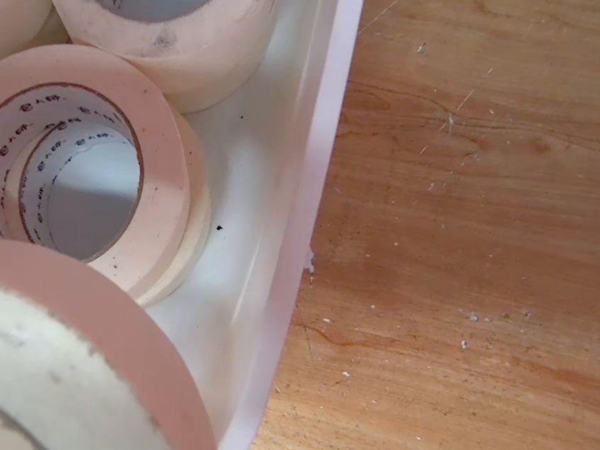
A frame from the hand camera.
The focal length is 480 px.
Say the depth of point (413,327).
About 28 cm.
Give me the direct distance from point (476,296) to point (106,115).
They're about 21 cm apart.
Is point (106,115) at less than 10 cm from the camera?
No.
